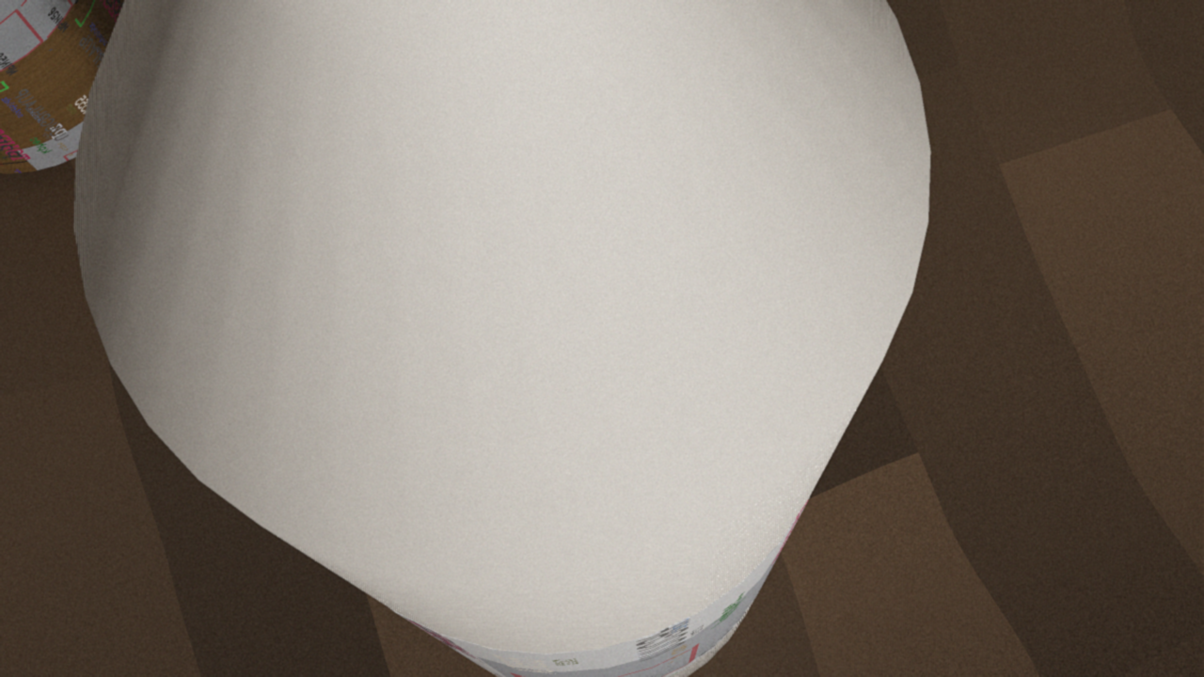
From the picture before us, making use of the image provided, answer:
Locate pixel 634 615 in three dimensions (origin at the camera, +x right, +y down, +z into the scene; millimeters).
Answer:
(4, 34, 184)

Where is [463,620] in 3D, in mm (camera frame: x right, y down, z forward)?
(-16, 33, 175)

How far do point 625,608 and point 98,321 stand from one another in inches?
2.69

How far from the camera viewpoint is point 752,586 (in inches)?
9.90

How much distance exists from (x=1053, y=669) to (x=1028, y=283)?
0.325 ft

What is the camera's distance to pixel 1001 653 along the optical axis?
363 mm

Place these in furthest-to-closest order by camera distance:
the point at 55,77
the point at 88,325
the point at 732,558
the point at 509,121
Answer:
1. the point at 88,325
2. the point at 55,77
3. the point at 732,558
4. the point at 509,121

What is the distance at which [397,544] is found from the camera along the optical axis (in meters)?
0.14

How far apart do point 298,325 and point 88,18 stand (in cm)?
28.0

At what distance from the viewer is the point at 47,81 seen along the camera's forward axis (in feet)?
1.21

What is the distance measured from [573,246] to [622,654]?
134mm

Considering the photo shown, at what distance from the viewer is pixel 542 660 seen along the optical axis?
22.7cm

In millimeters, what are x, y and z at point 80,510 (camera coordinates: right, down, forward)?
(-134, 44, 381)

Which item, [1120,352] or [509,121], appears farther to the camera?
[1120,352]

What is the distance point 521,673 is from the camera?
0.875 feet

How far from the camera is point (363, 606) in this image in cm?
37.1

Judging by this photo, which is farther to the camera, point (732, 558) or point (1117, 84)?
point (1117, 84)

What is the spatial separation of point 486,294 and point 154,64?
32mm

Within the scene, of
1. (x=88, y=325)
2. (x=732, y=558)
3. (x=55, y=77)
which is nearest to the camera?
(x=732, y=558)

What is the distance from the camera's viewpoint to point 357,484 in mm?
131

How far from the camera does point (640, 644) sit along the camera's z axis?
0.732ft
